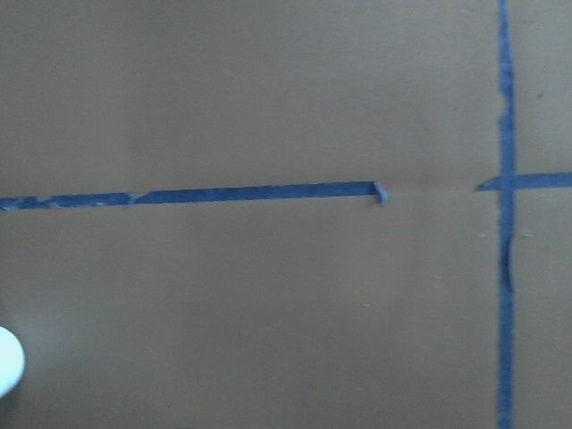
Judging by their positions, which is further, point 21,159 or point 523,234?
point 21,159

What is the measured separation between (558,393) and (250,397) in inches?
8.41

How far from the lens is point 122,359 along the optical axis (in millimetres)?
316

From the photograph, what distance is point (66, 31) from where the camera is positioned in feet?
1.028

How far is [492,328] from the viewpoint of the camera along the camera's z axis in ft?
0.932

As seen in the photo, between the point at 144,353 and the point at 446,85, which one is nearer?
the point at 446,85

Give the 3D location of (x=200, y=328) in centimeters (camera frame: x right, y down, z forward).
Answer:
(-6.4, 8.6, 30.8)

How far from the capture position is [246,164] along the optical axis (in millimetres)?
300

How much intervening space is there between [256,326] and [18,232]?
0.660 ft

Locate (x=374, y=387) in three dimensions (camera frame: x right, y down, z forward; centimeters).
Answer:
(6.2, 12.4, 29.4)

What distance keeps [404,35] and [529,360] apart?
0.239 meters

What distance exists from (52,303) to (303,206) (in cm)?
21.0

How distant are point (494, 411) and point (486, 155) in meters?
0.177

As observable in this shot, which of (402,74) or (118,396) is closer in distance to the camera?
(402,74)

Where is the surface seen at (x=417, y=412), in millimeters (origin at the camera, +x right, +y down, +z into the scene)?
(92, 141, 291)

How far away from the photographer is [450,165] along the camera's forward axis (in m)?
0.284

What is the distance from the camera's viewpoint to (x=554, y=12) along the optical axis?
27.4 centimetres

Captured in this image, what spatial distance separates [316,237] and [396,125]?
9.6 cm

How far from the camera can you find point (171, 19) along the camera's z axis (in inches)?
11.96

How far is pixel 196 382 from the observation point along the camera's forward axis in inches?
12.18

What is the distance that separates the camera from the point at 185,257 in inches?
12.10
